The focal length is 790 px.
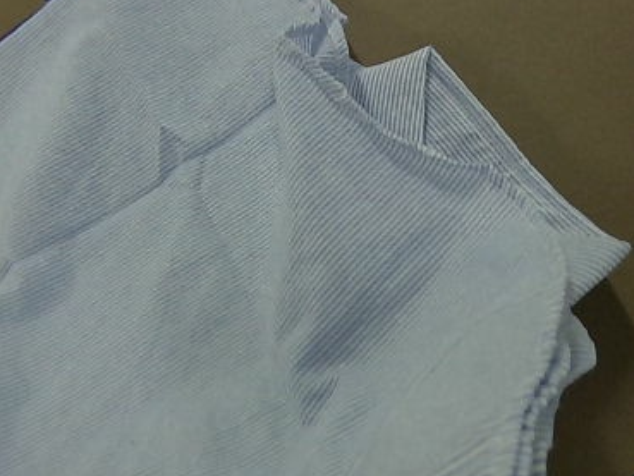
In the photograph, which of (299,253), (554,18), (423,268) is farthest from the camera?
(554,18)

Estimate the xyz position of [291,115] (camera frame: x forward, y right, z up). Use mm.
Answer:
(377, -12, 58)

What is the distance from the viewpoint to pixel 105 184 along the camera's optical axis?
427 millimetres

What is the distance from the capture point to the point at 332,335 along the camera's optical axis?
1.108 ft

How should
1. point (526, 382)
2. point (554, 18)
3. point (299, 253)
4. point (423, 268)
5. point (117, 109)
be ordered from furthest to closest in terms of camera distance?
point (117, 109), point (554, 18), point (299, 253), point (423, 268), point (526, 382)

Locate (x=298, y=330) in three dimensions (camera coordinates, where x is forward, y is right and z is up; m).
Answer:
(0.345, -0.008, -0.040)

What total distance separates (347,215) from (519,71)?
0.381 ft

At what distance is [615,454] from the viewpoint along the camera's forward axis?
1.088 ft

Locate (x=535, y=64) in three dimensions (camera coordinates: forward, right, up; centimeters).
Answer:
(37.8, 10.7, 8.5)

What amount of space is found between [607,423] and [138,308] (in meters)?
0.225

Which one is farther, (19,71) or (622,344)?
(19,71)

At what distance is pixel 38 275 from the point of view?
0.428 meters

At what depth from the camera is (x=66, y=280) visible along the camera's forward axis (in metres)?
0.424

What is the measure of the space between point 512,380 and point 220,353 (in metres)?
0.165

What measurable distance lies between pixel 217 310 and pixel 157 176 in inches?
3.27

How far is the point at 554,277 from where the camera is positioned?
281 mm

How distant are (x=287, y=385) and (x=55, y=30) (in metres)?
0.264

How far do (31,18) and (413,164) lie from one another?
11.10 inches

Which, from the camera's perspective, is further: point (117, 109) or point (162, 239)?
point (117, 109)

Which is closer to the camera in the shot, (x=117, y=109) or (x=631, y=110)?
(x=631, y=110)

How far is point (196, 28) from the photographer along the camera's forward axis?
43.6cm

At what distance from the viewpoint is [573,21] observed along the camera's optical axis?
14.80 inches

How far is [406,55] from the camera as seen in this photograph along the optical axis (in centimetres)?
39.1
